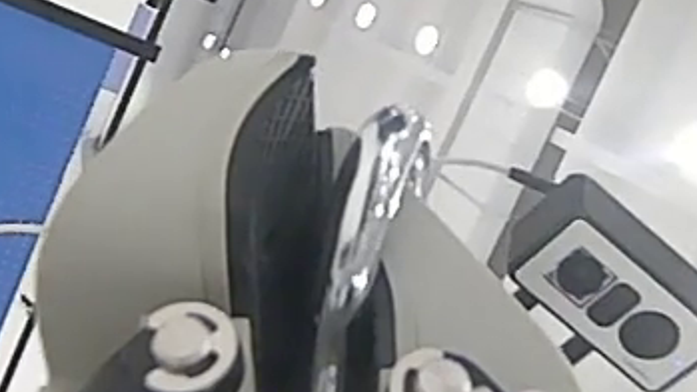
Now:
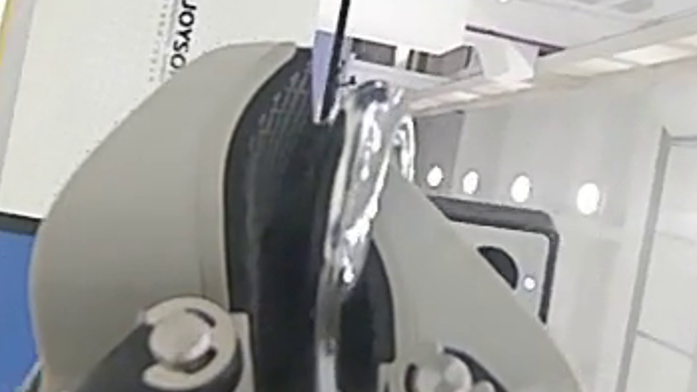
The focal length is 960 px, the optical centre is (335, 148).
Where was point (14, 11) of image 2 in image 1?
out of view
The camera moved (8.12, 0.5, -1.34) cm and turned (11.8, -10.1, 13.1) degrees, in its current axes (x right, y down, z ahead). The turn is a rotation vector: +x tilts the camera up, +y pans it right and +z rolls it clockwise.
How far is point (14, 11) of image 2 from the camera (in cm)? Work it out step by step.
Match in image 1: out of view, so can't triangulate
Estimated depth ≈ 319.5 cm
